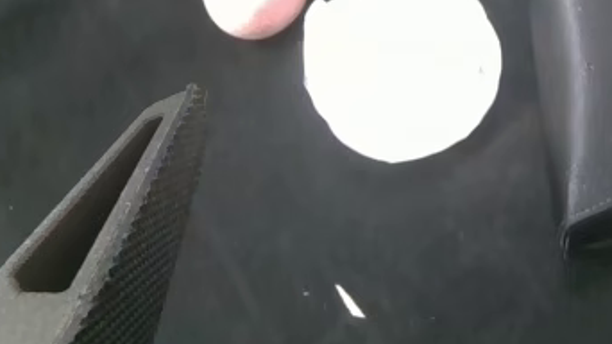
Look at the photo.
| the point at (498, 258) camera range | 27 cm |
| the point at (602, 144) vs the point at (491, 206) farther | the point at (491, 206) |
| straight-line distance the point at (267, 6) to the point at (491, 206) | 18 cm |
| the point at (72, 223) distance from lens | 10 cm |
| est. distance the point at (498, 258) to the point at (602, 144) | 7 cm |
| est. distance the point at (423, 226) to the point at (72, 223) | 21 cm |
